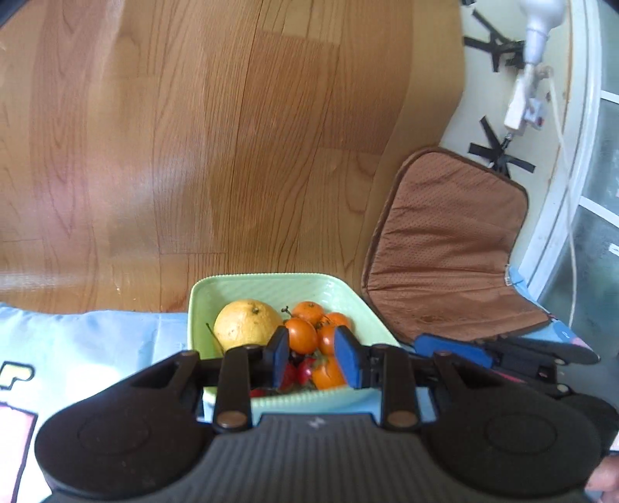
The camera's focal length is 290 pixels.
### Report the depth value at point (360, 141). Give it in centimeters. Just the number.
31.6

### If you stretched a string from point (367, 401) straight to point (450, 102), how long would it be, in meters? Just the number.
0.363

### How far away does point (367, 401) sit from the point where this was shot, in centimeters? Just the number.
23.6

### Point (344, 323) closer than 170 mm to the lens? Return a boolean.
false

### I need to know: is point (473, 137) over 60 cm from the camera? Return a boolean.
false

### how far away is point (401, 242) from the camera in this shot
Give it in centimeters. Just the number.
40.7

